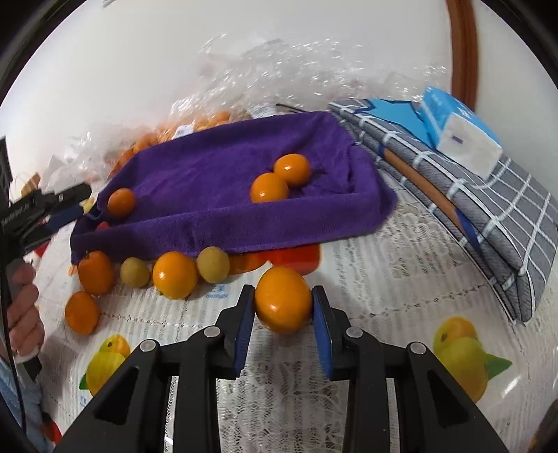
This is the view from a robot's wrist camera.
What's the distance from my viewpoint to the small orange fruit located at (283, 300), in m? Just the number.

0.101

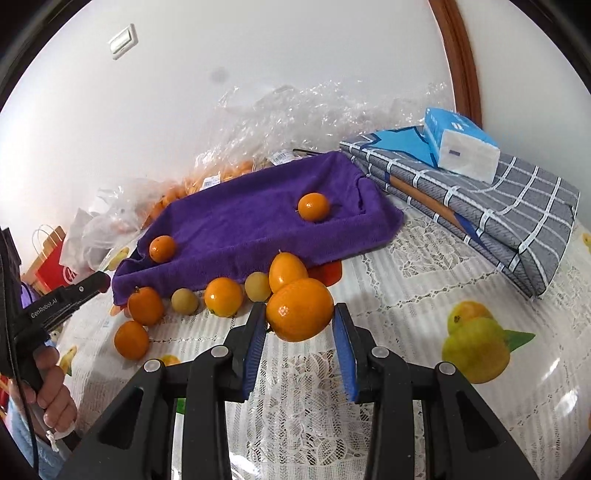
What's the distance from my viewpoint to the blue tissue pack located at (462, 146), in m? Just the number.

0.204

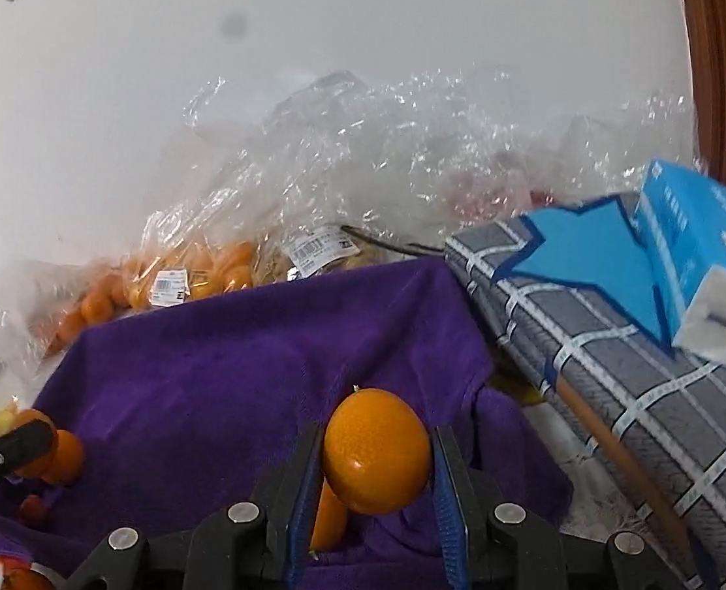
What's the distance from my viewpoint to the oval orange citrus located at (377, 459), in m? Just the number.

0.097

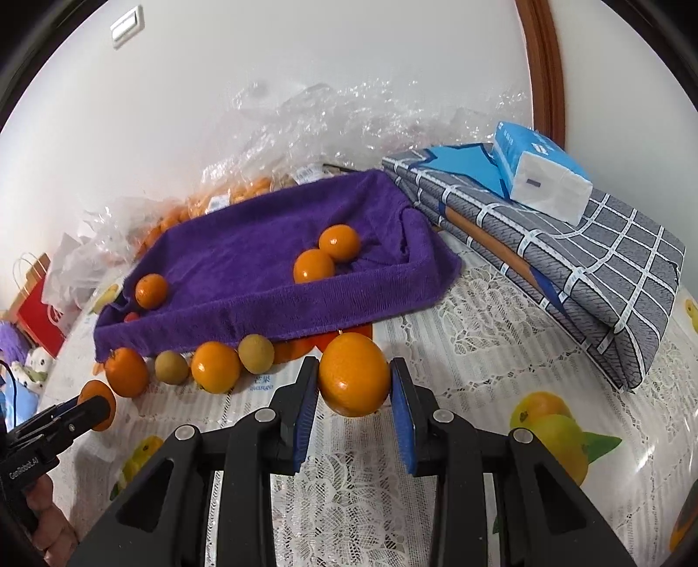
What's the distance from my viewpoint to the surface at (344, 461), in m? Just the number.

0.117

